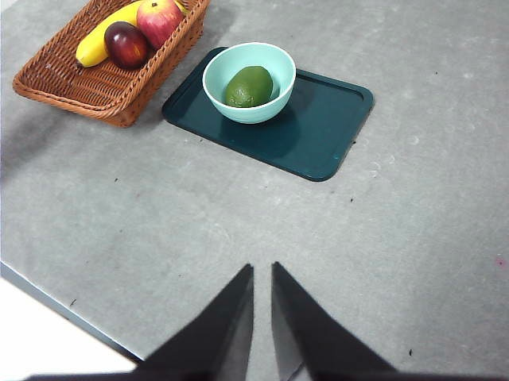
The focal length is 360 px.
<question>With the camera held level facing north, which way from centre lies the red-orange peach-like fruit at (x=159, y=19), west or east?</question>
<answer>west</answer>
<question>An arrow in the image starts at the red-orange peach-like fruit at (x=159, y=19) and ends at the dull dark-green avocado. Ignoring vertical movement, which way does it point, right or left?</question>
<answer>right</answer>
<question>To centre the yellow banana, which direction would be counterproductive to pan, left or right?</question>
<answer>right</answer>
<question>After rotating this photo by 180 degrees, is the dull dark-green avocado to the right or left of the dark maroon round fruit at (x=126, y=44)?</question>
<answer>left</answer>
